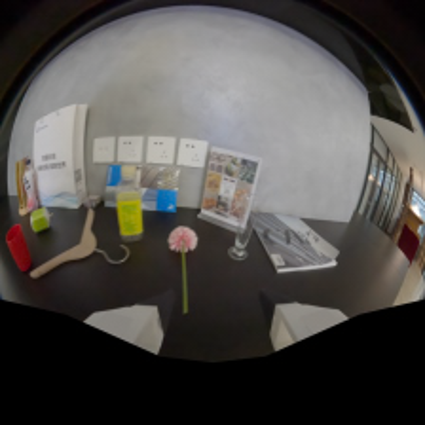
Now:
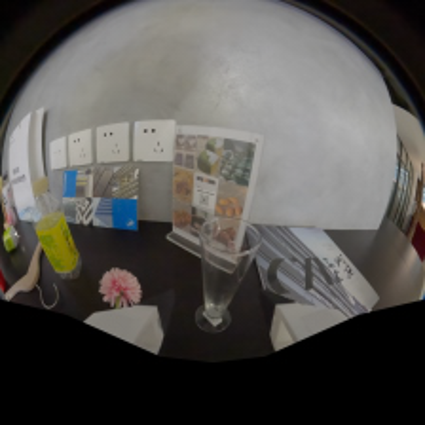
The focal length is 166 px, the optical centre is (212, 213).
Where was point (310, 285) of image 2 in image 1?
[289, 242]
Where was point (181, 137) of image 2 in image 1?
[215, 154]
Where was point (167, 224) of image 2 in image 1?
[195, 209]
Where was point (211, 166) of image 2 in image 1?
[233, 172]
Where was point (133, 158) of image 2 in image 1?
[177, 162]
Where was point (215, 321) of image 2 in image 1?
[240, 253]
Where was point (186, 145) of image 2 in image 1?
[218, 159]
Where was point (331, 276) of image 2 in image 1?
[303, 240]
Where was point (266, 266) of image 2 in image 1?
[261, 231]
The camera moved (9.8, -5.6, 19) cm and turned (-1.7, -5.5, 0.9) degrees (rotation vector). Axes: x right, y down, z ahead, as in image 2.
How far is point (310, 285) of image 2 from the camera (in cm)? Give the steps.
Same point in image 1: (289, 242)
Lens distortion: too large to triangulate
Depth ≈ 23.0 cm
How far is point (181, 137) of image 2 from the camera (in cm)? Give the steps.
Same point in image 1: (215, 154)
Lens distortion: too large to triangulate
Depth ≈ 24.7 cm
